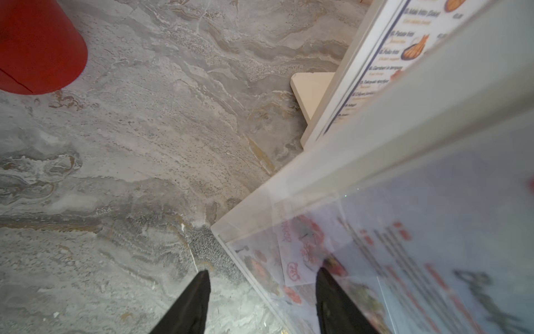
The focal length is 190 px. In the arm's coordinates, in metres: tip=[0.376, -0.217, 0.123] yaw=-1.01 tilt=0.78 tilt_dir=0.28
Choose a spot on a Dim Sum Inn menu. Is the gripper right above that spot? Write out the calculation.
Dim Sum Inn menu: pixel (425, 20)
Where the gripper would land: (238, 254)
Offset right in the picture ≈ 0.109 m
Offset up in the picture ≈ 0.153 m
Picture right, in the arm's axes = (cos(yaw), sin(yaw)) = (cos(-1.01), sin(-1.01)) = (0.532, -0.847)
Picture up, in the arm's axes = (-sin(yaw), cos(yaw)) = (0.847, 0.532)
Move = offset right × picture right + offset up × picture up = 0.109 × (0.532, -0.847) + 0.153 × (0.847, 0.532) = (0.188, -0.011) m
New position = tip + move = (0.376, -0.217) + (0.188, -0.011) = (0.564, -0.228) m
Distance to move = √(0.188² + (-0.011)²) = 0.188 m
Lined up (within 0.02 m)? 0.188 ≥ 0.02, so no
